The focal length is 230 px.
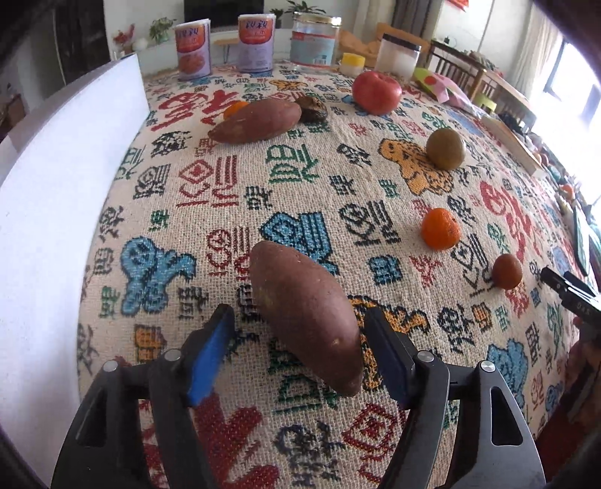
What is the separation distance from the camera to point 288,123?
0.195 m

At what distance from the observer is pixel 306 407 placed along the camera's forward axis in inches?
3.89

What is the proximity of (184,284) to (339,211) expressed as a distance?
4.57 inches

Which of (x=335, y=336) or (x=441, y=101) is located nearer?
(x=335, y=336)

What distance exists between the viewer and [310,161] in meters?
0.192

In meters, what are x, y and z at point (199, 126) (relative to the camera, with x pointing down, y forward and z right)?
(-0.134, 0.213, -0.108)

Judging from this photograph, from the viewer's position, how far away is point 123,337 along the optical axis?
0.337 ft

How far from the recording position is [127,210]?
0.490 ft

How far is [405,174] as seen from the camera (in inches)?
7.77

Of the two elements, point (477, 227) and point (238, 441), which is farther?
point (477, 227)

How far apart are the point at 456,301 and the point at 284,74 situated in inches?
16.61

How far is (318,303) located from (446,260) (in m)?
0.124

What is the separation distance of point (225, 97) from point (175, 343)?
0.303m

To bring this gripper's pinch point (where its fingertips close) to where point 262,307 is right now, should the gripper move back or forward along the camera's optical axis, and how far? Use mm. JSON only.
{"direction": "back", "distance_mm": 28}

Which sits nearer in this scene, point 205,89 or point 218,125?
point 218,125

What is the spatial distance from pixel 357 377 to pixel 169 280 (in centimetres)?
11.8

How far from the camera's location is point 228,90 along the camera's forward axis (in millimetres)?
272

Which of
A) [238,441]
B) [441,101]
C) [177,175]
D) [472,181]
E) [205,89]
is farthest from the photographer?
[441,101]

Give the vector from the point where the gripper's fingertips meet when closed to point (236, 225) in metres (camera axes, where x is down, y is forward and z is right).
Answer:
(-0.051, 0.021, -0.041)

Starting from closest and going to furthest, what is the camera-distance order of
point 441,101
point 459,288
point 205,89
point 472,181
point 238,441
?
point 238,441, point 459,288, point 472,181, point 205,89, point 441,101

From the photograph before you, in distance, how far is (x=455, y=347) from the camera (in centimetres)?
11.8

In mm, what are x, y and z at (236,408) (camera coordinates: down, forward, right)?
(81, 95, -31)

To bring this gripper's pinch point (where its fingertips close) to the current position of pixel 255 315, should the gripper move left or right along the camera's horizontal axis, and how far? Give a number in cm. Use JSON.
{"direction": "left", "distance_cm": 2.3}

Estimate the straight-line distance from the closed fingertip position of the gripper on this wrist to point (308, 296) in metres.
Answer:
0.041

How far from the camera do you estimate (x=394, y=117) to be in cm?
26.9

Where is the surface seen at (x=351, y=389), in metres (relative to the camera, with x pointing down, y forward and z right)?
(0.065, 0.091, 0.025)

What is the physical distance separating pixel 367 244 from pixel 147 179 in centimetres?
19.1
